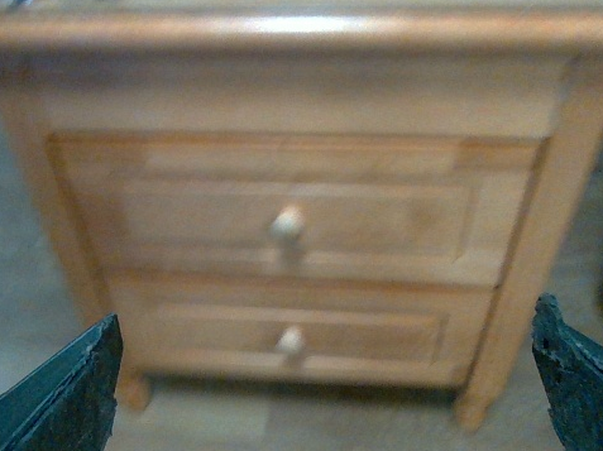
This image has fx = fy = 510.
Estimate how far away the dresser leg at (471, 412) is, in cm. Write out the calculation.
True span ≈ 3.6 cm
Edge pixels: (454, 406), (484, 417)
Span in pixels = √((484 − 454)² + (417 − 406)²) = 32 px
Depth = focal length × true span ÷ span in pixels = 510 × 3.6 ÷ 32 = 57.4 cm
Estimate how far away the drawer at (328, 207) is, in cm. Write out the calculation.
True span ≈ 36.1 cm
Edge pixels: (74, 198), (516, 214)
Span in pixels = √((516 − 74)² + (214 − 198)²) = 442 px
Depth = focal length × true span ÷ span in pixels = 510 × 36.1 ÷ 442 = 41.7 cm
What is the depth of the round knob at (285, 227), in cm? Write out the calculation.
True span ≈ 3.0 cm
Edge pixels: (277, 238), (300, 211)
Span in pixels = √((300 − 277)² + (238 − 211)²) = 35 px
Depth = focal length × true span ÷ span in pixels = 510 × 3.0 ÷ 35 = 43.7 cm
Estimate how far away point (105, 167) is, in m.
0.40
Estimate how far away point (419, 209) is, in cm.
40.0
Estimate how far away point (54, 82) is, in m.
0.36
